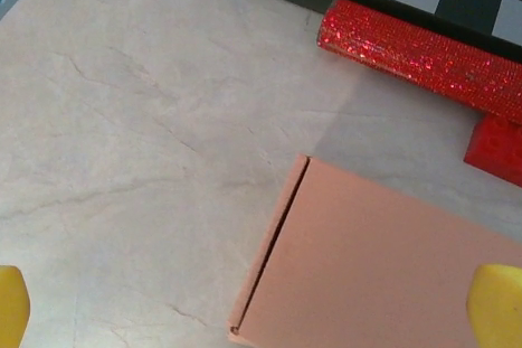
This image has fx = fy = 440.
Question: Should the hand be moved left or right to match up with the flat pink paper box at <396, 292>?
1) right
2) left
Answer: 1) right

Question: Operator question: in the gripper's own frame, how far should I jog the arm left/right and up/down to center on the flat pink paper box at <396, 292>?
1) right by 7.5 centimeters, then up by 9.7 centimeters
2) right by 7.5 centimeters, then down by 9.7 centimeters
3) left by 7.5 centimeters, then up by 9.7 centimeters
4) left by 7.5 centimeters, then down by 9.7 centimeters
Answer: 2) right by 7.5 centimeters, then down by 9.7 centimeters

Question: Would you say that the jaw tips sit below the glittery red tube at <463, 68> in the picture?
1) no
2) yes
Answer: 2) yes

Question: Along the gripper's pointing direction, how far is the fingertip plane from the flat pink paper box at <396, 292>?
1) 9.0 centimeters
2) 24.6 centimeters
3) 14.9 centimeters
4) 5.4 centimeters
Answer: 1) 9.0 centimeters

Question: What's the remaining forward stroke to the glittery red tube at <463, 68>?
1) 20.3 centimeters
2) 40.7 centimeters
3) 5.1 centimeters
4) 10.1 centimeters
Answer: 1) 20.3 centimeters

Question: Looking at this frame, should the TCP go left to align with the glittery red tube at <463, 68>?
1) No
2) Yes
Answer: 1) No

